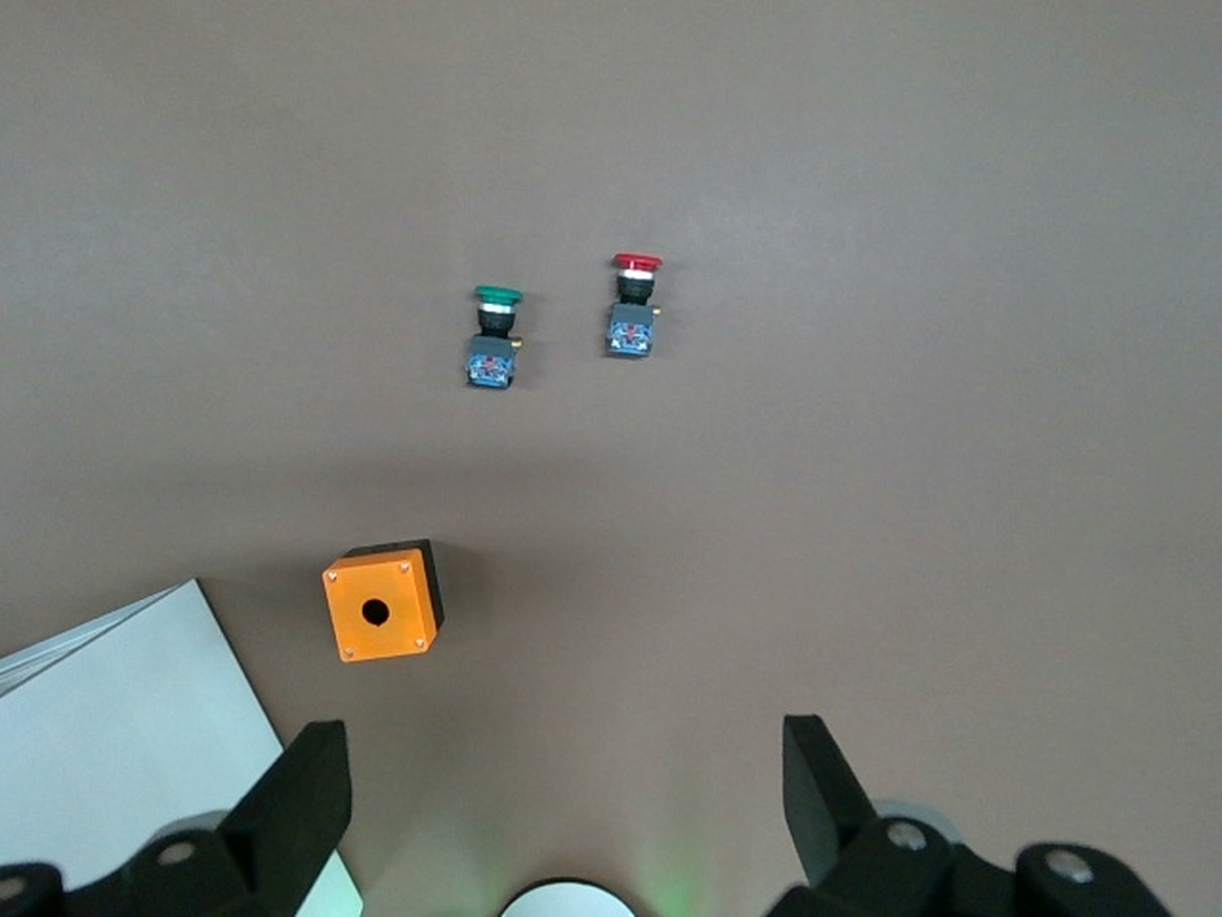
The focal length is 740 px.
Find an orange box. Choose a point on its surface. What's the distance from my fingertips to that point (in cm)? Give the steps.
Where the fingertips would meet: at (566, 730), depth ≈ 16.4 cm
Orange box: at (384, 600), depth ≈ 58.7 cm
Ahead = object depth - fingertip depth = 58.7 - 16.4 = 42.3 cm
Right of the fingertips ≈ -17.3 cm
Down from the fingertips ≈ 5.1 cm
Total distance = √(ahead² + right² + down²) = √(42.3² + (-17.3)² + 5.1²) = 46.0 cm
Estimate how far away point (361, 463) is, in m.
0.632
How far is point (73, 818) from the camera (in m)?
0.441
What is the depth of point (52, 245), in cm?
59.7
